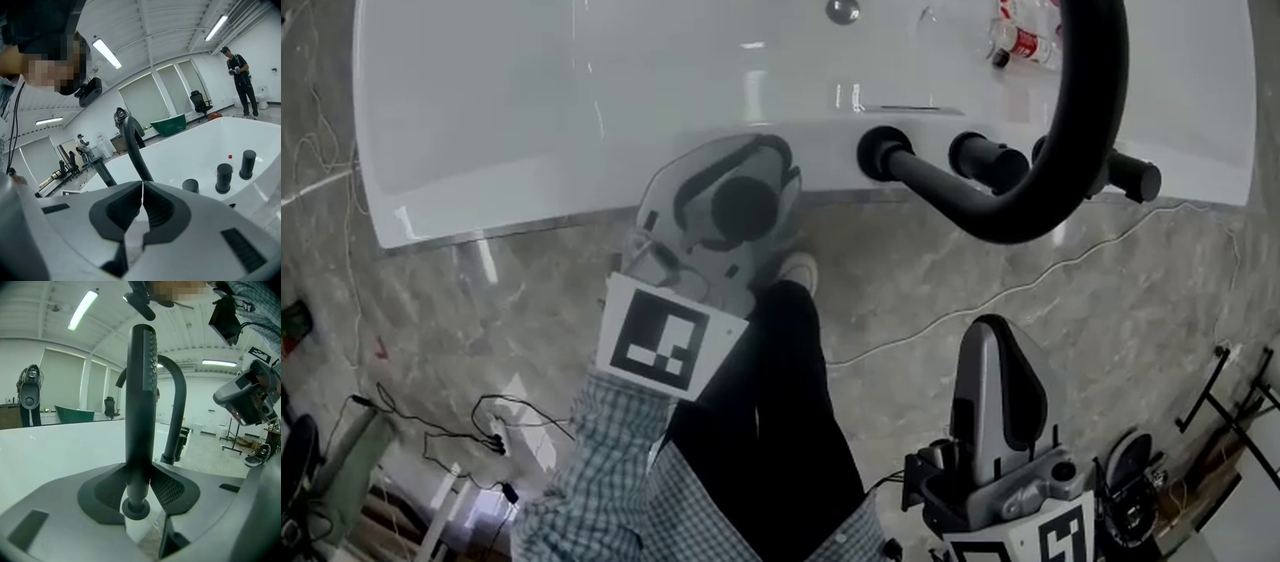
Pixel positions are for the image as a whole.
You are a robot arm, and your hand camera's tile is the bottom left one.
Along the viewing direction, how far away is the surface at <65, 367>?
Answer:
Approximately 1.81 m.
Depth to the surface at <67, 430>, please.
Answer:
Approximately 0.46 m.
Depth to the curved spout at <176, 407>, please.
Answer:
Approximately 0.16 m.
